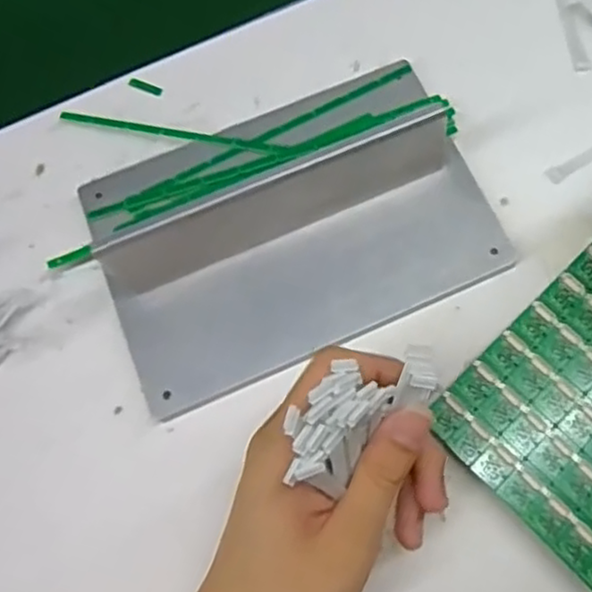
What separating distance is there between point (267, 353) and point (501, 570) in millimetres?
152

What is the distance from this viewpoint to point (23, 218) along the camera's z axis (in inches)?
15.94

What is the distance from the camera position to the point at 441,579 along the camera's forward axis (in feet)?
1.030

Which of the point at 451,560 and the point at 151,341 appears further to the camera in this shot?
the point at 151,341

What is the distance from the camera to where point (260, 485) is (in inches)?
10.78

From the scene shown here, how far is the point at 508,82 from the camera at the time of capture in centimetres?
38.8

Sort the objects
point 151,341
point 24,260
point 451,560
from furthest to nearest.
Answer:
1. point 24,260
2. point 151,341
3. point 451,560

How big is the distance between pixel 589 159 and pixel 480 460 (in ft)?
0.597

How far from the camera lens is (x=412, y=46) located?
401mm

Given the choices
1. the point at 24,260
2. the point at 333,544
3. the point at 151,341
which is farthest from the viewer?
the point at 24,260

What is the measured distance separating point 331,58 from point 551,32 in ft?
0.445

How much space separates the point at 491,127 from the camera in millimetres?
379

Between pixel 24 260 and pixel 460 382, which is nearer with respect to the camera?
pixel 460 382

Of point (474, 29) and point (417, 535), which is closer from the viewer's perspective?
point (417, 535)

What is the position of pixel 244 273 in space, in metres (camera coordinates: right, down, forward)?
(-0.023, -0.012, 0.356)

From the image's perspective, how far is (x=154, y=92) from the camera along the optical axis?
0.418 m

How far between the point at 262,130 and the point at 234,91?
0.039m

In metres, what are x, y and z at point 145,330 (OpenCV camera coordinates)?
(-0.071, 0.016, 0.356)

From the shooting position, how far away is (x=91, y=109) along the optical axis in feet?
1.364

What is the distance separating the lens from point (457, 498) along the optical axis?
12.56 inches

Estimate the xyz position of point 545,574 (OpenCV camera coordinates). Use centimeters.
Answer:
(11.6, 12.8, 30.6)

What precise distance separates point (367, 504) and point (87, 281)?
0.666ft

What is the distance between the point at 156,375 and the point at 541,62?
281mm
